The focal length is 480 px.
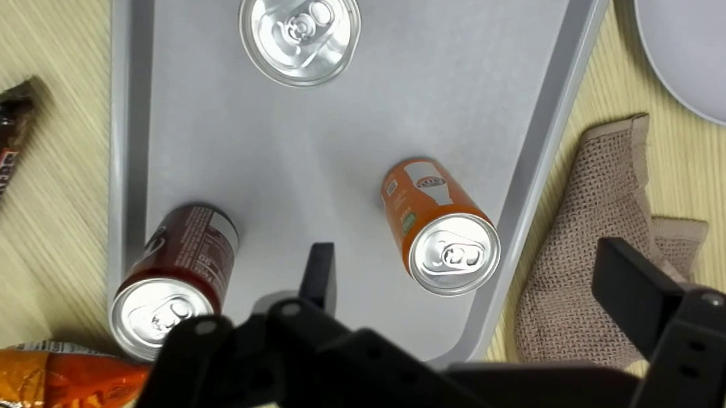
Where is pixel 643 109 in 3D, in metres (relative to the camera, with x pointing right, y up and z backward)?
(0.217, 0.074, -0.369)

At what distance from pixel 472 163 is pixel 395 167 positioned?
0.197 ft

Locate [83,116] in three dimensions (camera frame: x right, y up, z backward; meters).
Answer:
(-0.184, 0.058, -0.323)

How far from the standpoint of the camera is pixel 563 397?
85 millimetres

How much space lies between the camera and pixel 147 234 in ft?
1.17

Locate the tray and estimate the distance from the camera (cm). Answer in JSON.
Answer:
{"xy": [324, 151], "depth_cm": 34.8}

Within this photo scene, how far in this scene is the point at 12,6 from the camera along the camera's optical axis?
29.4 cm

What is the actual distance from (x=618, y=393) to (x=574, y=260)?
304mm

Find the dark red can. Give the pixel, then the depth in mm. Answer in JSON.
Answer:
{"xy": [187, 253], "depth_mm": 280}

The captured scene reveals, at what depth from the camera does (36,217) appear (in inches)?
13.56

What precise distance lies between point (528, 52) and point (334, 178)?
16.5 cm

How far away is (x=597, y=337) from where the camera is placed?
0.38m

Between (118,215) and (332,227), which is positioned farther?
(332,227)

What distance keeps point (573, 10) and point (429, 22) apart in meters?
0.10

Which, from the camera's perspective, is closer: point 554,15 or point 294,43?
point 294,43

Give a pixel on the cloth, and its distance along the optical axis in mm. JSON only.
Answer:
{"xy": [571, 262], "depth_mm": 366}

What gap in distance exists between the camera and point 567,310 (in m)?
0.39

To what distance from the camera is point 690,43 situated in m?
0.35

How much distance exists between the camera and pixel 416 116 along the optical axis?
1.134 ft

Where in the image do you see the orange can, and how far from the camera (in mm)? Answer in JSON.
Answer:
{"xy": [424, 203], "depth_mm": 283}

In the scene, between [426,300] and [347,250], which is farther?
[426,300]
